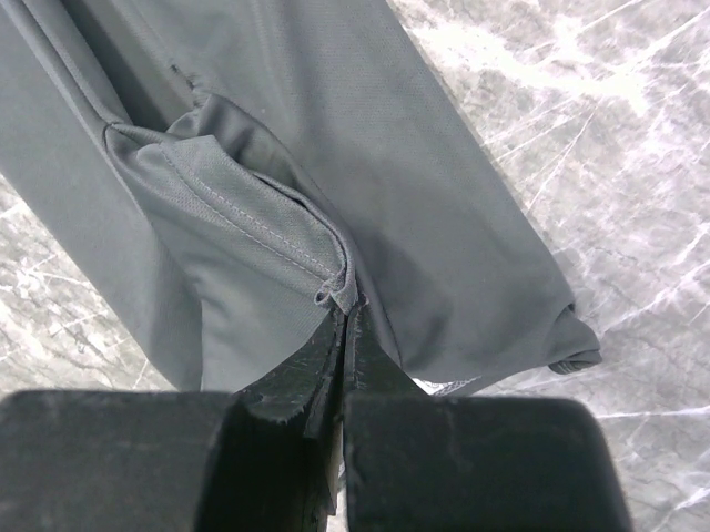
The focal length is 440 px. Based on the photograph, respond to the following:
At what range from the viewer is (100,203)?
0.779ft

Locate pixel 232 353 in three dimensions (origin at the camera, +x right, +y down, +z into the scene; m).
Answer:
(-0.068, 0.047, 0.227)

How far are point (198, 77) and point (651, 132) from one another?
21.2 cm

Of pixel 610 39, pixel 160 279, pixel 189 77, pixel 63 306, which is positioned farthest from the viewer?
pixel 63 306

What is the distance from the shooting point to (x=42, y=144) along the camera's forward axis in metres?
0.23

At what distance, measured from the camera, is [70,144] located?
23.1 cm

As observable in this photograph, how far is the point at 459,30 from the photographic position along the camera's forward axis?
0.20m

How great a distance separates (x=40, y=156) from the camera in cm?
23.7

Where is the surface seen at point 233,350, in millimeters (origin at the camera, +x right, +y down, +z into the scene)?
(-68, 45, 227)

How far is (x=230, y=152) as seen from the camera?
8.09 inches

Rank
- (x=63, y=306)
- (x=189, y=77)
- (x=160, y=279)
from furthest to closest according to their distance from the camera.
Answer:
(x=63, y=306) > (x=160, y=279) > (x=189, y=77)

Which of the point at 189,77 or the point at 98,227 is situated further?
the point at 98,227

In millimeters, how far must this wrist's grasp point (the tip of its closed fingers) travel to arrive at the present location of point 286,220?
62

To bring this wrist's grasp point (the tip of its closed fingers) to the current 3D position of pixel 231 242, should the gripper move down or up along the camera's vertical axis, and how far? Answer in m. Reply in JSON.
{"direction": "up", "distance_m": 0.028}

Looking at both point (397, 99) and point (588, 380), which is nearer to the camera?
point (397, 99)

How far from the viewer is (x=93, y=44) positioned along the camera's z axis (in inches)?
8.61

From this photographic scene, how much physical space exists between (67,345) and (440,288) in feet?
0.78

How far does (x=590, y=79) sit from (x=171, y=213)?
0.20 metres

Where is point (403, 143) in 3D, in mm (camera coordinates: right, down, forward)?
(19, -58, 209)

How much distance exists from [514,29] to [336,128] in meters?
0.09

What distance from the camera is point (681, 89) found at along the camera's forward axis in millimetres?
188

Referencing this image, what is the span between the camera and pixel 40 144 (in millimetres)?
235

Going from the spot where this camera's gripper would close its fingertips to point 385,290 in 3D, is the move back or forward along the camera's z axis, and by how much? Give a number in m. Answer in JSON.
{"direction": "forward", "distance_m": 0.070}

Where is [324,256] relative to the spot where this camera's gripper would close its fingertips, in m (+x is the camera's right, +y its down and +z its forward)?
(-0.011, -0.021, 0.035)

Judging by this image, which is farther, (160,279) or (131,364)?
(131,364)

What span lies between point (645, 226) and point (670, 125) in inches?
1.80

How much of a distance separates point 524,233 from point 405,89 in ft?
0.29
